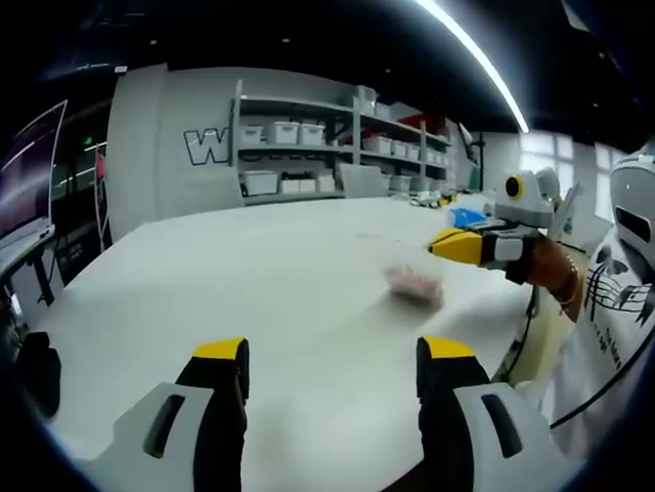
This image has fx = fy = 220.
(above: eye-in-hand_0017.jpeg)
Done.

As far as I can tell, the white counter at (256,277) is three hundred eleven millimetres from the camera.
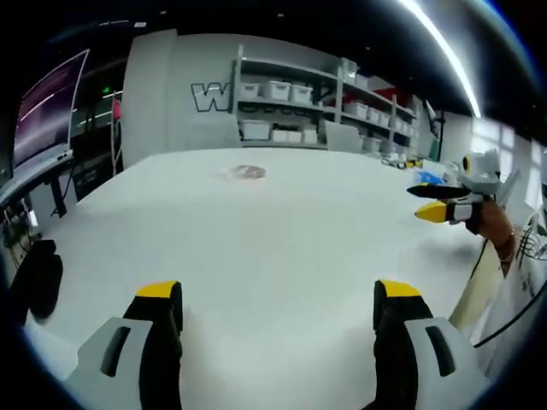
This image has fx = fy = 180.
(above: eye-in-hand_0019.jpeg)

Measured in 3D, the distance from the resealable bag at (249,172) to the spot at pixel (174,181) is two hundred two millimetres.
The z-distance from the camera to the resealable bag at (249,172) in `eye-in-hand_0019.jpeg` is four hundred sixty-five millimetres.
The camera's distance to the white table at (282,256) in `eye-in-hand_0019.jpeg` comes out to one hundred eighty-nine millimetres.
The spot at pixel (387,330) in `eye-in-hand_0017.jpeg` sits one hundred ninety-eight millimetres from the camera.
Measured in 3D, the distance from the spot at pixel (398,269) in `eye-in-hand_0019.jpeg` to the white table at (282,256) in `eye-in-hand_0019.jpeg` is one hundred thirty-nine millimetres.
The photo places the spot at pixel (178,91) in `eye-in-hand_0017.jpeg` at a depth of one thousand six hundred seventy-five millimetres.
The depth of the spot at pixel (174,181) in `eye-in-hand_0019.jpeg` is four hundred nineteen millimetres.
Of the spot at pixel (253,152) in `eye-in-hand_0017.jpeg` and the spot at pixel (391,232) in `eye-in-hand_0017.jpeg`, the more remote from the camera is the spot at pixel (253,152) in `eye-in-hand_0017.jpeg`.
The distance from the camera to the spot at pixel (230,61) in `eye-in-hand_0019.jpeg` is two thousand eighty-nine millimetres.
